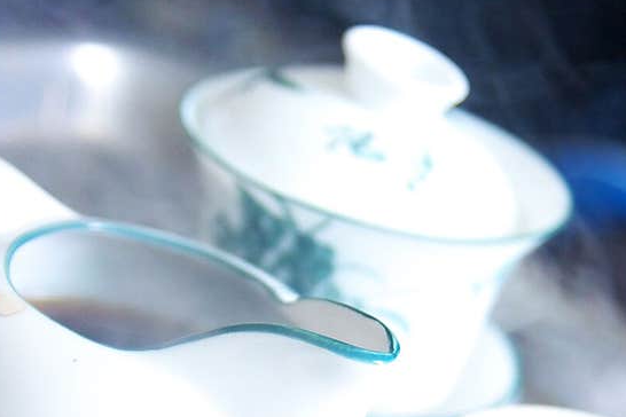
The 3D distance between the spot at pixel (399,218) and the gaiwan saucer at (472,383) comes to 6.0 cm.
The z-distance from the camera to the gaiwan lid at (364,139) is 50.0 cm.
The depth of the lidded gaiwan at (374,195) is 49.6 cm.
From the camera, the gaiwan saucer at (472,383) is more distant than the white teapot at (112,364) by 11.2 cm.
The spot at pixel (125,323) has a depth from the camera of 46.5 cm.
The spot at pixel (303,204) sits 49.4 cm from the camera.
